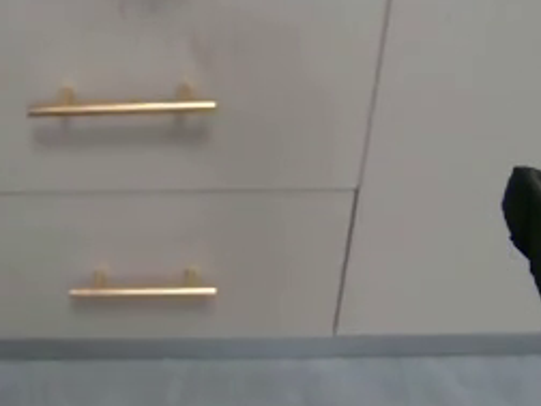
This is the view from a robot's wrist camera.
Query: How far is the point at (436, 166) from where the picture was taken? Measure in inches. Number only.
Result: 24.4
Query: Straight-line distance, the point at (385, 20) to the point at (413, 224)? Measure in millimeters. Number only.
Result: 221
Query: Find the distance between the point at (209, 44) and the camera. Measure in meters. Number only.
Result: 0.513
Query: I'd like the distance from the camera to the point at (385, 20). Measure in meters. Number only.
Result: 0.513
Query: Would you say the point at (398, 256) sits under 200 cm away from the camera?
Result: yep
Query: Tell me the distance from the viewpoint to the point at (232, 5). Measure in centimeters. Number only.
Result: 49.2
